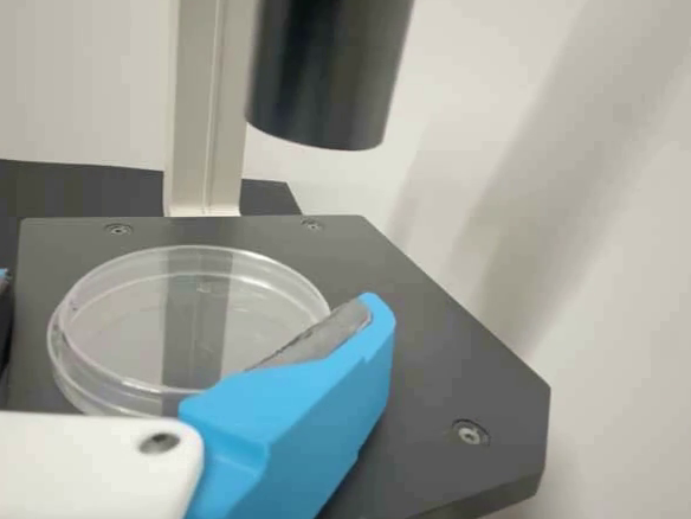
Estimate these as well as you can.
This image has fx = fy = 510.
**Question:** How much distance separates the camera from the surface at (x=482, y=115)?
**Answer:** 32.0cm

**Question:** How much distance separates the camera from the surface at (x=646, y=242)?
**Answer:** 23.7cm

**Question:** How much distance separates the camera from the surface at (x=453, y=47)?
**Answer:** 34.0cm

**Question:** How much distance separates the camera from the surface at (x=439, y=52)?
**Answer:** 35.3cm

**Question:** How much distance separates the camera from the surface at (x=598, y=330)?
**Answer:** 26.2cm

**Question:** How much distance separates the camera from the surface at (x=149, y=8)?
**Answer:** 69.8cm

